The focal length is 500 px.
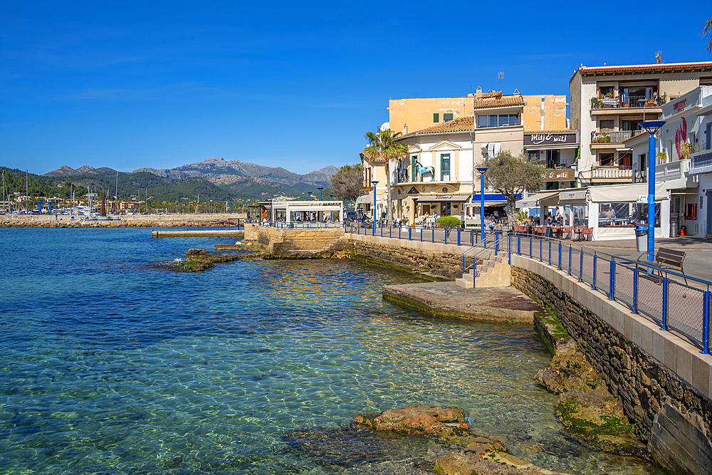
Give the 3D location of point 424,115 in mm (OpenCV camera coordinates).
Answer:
(7708, -13739, 56188)

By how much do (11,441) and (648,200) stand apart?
57.6 feet

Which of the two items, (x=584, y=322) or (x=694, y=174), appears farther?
(x=694, y=174)

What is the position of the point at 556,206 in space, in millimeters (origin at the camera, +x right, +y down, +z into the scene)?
(17458, -2667, 43625)

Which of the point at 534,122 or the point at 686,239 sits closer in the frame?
the point at 686,239

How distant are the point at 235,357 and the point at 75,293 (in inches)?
638

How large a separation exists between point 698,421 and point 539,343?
778cm

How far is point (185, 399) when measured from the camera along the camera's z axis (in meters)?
10.2

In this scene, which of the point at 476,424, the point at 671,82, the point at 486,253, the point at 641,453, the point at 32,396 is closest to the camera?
the point at 641,453

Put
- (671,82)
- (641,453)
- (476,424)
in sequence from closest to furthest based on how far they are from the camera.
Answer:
(641,453) < (476,424) < (671,82)

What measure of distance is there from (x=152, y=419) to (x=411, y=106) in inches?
2024

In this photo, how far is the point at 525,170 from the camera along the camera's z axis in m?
39.7

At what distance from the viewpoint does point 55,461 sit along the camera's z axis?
7805 millimetres

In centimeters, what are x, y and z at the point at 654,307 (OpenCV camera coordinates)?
(466, 109, 781)

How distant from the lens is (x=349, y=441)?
8.09 meters

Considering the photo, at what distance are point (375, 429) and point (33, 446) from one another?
18.6 ft

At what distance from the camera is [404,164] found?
50188 mm

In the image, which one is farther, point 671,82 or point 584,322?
point 671,82

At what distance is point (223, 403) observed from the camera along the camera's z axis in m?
9.92

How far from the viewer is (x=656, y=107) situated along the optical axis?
141 ft

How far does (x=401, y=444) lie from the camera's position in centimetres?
789

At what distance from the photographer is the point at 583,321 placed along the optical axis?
37.6ft

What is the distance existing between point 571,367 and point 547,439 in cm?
280
